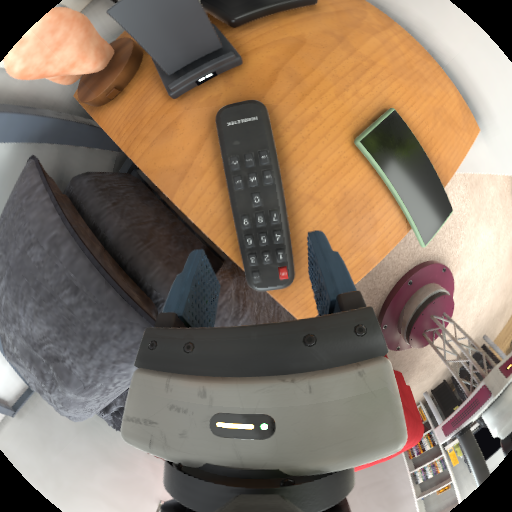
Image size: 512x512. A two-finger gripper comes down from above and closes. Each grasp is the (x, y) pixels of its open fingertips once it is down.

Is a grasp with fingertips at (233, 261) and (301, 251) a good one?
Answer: No

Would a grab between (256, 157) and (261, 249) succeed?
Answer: No

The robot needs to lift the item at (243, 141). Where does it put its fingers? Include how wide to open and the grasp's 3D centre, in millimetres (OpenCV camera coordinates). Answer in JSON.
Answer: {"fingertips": [[220, 202], [296, 189]], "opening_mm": 68, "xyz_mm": [1, -52, 162]}

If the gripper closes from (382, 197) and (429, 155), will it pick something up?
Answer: Yes

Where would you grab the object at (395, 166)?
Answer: [[387, 205], [430, 156]]

